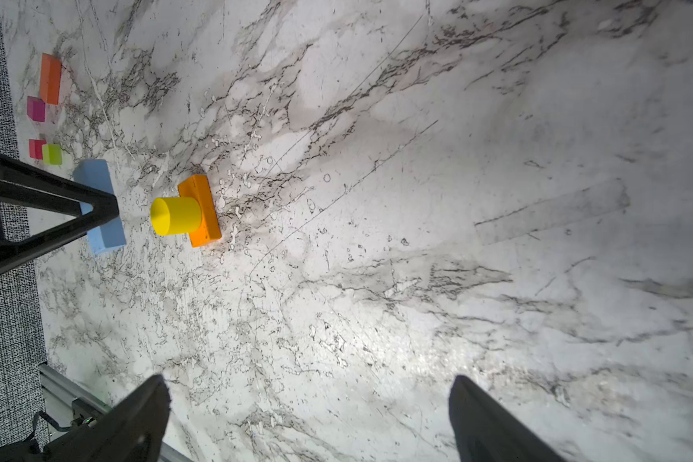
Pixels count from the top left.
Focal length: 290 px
By my estimate, the yellow-green block at <52, 154> is 450 mm from the camera.
The width across the yellow cylinder at <173, 213> works out to 28 mm.
